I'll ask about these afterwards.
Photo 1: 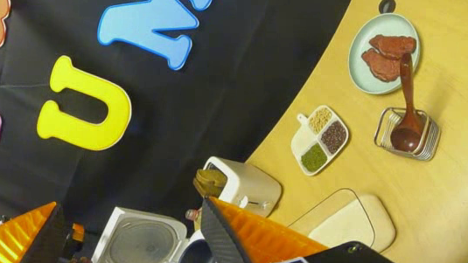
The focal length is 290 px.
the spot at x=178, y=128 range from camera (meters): 0.940
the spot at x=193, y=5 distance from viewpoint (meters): 0.737
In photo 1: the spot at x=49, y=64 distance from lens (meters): 0.706
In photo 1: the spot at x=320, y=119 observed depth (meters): 0.742
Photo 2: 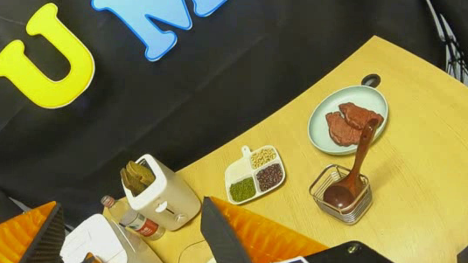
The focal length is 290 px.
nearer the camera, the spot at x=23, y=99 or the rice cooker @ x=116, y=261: rice cooker @ x=116, y=261
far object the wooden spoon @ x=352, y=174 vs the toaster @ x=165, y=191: toaster
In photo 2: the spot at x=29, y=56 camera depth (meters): 0.671
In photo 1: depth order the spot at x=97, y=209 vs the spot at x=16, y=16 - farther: spot at x=97, y=209
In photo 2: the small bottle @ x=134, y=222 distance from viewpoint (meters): 0.681
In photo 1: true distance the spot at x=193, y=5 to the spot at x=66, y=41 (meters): 0.408
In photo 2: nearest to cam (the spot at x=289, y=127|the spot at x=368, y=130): spot at x=368, y=130
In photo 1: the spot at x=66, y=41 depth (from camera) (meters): 0.687
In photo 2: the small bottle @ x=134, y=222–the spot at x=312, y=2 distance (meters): 0.897
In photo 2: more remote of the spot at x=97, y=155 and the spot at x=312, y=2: spot at x=97, y=155
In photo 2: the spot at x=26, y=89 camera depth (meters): 0.712
